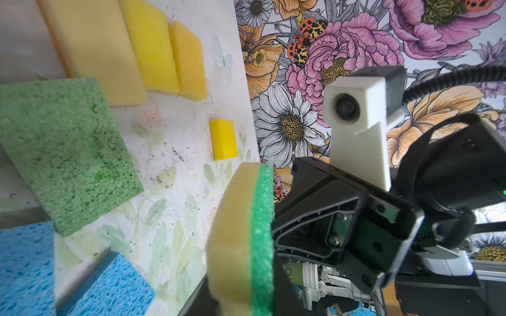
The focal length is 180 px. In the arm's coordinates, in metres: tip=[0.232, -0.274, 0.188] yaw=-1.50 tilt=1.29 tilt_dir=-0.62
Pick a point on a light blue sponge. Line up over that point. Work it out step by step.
Light blue sponge: at (115, 292)
Spot straight below the gripper: (65, 244)
Offset right in the picture: about 0.046 m
Offset up in the picture: about -0.045 m
Picture right, in the arm's axes = (cos(yaw), sin(yaw)) = (cos(-1.50), sin(-1.50)) = (0.071, -0.997)
Picture up, in the arm's axes = (-sin(yaw), cos(yaw)) = (0.997, 0.071)
Move = offset right * picture right + offset up * picture up = 0.046 * (0.071, -0.997) + (-0.045) * (0.997, 0.071) = (-0.042, -0.049) m
New position = tip + move = (0.232, -0.274) + (-0.042, -0.049) = (0.190, -0.323) m
Length of the move = sqrt((-0.042)^2 + (-0.049)^2) = 0.065 m
Lined up before moving (within 0.02 m)? 0.065 >= 0.02, so no
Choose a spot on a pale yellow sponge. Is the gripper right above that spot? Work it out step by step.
Pale yellow sponge: at (187, 45)
Spot straight below the gripper: (65, 244)
Offset right in the picture: about 0.069 m
Offset up in the picture: about 0.290 m
Picture right, in the arm's axes = (cos(yaw), sin(yaw)) = (cos(-1.50), sin(-1.50)) = (0.071, -0.997)
Picture up, in the arm's axes = (-sin(yaw), cos(yaw)) = (0.997, 0.071)
Move = offset right * picture right + offset up * picture up = 0.069 * (0.071, -0.997) + 0.290 * (0.997, 0.071) = (0.294, -0.048) m
New position = tip + move = (0.232, -0.274) + (0.294, -0.048) = (0.526, -0.322) m
Length of the move = sqrt(0.294^2 + (-0.048)^2) = 0.298 m
Lined up (within 0.02 m)? 0.298 >= 0.02, so no
